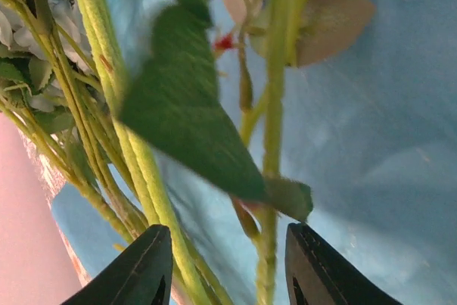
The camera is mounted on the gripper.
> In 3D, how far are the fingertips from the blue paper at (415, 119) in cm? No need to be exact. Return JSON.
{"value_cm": 6}
